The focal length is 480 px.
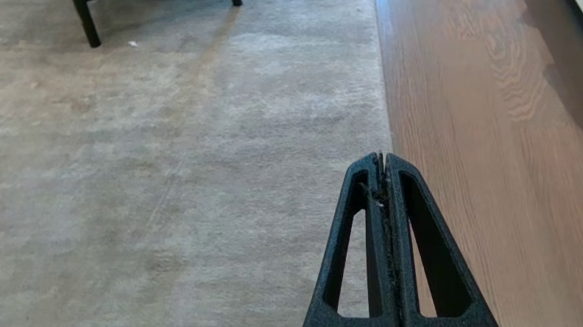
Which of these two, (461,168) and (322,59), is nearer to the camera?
(461,168)

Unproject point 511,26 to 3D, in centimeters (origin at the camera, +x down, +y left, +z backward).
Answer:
(-36.7, -58.9, -123.9)

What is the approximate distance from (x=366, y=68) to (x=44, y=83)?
0.802 m

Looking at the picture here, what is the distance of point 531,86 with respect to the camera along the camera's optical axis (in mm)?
1078

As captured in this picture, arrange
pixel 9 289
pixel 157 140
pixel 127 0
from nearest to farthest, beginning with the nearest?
pixel 9 289 < pixel 157 140 < pixel 127 0

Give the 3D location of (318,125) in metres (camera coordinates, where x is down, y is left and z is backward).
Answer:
(-0.082, -0.061, -1.059)

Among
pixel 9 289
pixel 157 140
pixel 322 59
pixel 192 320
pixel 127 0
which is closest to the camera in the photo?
pixel 192 320

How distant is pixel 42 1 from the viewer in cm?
153.8

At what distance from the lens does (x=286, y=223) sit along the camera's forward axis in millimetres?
896

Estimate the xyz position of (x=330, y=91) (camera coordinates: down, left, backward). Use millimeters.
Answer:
(-168, -93, -1133)

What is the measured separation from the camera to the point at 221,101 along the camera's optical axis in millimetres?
1143

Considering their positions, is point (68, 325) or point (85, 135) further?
point (85, 135)

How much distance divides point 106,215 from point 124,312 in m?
0.219

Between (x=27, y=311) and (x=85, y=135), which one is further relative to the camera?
(x=85, y=135)

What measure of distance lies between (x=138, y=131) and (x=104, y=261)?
332 millimetres

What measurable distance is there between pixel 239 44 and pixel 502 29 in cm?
70.1

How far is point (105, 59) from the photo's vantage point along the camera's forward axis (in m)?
1.302

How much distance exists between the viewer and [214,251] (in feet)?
2.871

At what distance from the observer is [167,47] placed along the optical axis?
4.302ft

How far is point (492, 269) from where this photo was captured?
786 mm

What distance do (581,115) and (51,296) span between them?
3.698 feet

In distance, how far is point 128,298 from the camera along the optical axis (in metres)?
0.832

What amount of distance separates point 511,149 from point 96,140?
899 mm
